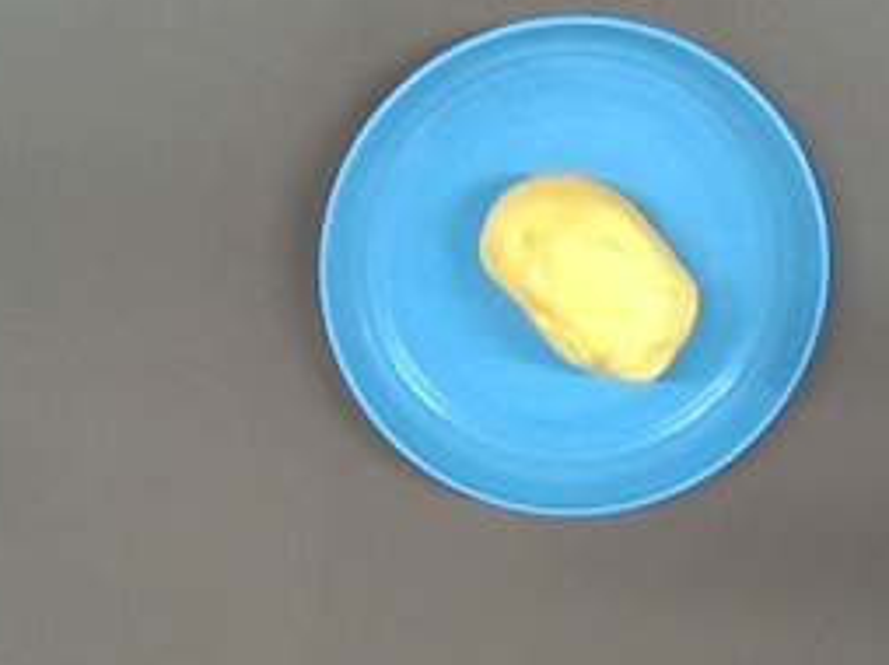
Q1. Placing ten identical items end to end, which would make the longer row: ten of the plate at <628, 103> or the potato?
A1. the plate

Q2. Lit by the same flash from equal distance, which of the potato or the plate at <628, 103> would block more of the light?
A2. the plate

